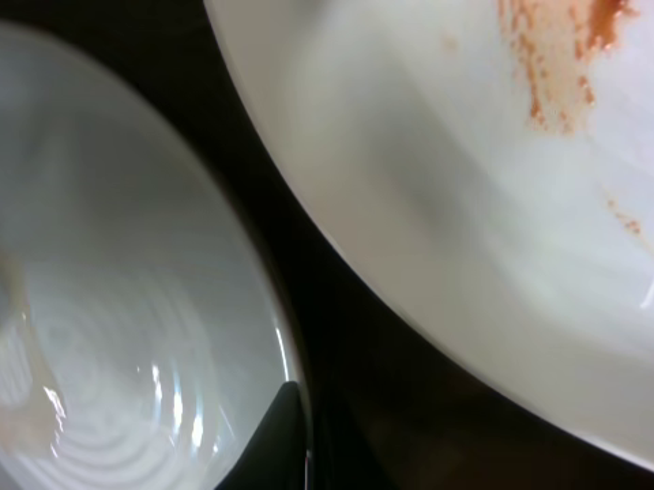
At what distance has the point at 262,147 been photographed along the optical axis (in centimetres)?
10.0

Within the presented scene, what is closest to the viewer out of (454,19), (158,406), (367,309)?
(454,19)

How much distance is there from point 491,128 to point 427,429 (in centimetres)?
6.5

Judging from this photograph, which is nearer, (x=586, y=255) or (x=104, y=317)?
(x=586, y=255)

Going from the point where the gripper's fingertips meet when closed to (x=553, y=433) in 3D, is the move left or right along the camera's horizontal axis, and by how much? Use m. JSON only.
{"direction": "right", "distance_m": 0.049}

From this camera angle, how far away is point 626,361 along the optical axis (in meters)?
0.074

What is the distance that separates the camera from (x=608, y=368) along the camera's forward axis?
0.075m

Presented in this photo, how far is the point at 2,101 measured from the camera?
0.417 feet

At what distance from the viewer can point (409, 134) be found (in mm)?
79

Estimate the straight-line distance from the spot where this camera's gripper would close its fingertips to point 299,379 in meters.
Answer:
0.012

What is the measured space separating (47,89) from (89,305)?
6.3 cm

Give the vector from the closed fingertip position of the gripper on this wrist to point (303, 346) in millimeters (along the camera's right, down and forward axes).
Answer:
(-2, -10, 13)

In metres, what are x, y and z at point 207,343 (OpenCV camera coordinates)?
(-0.032, 0.026, 0.117)

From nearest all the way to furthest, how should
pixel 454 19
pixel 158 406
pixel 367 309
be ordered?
1. pixel 454 19
2. pixel 367 309
3. pixel 158 406

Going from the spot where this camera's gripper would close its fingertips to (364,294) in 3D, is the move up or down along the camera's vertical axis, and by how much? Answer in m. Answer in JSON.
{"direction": "up", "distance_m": 0.024}

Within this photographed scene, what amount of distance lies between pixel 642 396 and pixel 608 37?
0.056 m

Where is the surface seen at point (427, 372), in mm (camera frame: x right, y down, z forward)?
(21, 27, 96)

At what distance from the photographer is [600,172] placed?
2.83 inches

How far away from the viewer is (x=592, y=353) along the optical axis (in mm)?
76

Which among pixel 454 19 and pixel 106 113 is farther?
pixel 106 113

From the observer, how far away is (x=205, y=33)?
0.099 m

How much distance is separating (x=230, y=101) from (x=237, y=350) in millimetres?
61

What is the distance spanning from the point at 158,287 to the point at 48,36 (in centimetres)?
7.5

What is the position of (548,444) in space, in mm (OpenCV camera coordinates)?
(44, 40, 89)

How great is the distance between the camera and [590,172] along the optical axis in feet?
0.237

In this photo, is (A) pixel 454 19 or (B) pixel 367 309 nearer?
(A) pixel 454 19
